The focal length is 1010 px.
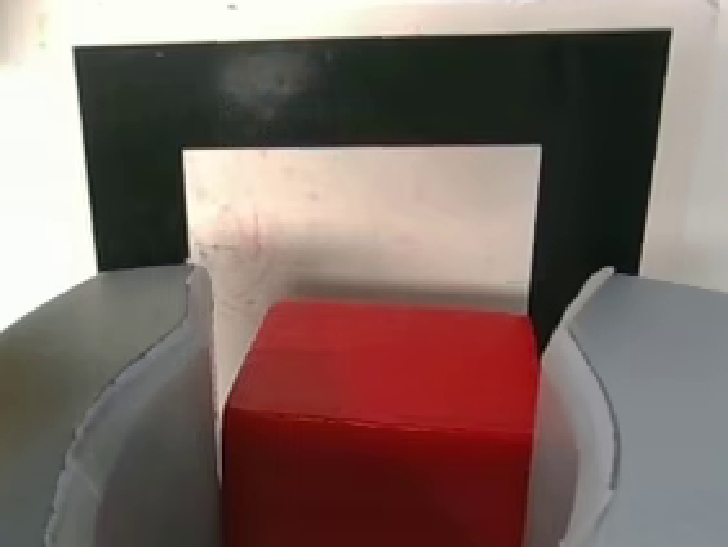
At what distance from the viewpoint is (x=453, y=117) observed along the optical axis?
6.92 inches

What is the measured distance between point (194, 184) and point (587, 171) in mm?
67

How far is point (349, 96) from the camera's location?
175mm

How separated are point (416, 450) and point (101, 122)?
3.59 inches

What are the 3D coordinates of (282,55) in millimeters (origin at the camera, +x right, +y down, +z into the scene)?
(-14, -36, 173)

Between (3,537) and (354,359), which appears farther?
(354,359)

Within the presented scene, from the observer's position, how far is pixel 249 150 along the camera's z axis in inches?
7.04

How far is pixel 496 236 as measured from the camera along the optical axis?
183 mm

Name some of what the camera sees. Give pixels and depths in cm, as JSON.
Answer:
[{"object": "red cube", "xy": [385, 465], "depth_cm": 12.2}]

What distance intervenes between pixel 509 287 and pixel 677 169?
0.03 m

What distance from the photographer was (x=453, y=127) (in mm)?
176

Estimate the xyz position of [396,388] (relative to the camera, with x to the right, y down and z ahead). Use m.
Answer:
(0.004, 0.015, 0.132)

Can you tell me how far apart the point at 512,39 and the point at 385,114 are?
0.076 feet

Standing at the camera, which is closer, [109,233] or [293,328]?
[293,328]

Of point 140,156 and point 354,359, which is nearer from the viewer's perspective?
point 354,359

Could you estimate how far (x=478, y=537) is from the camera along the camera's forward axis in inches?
4.85

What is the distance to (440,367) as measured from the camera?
0.452ft

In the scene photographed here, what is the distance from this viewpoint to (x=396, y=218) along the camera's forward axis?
18.2cm
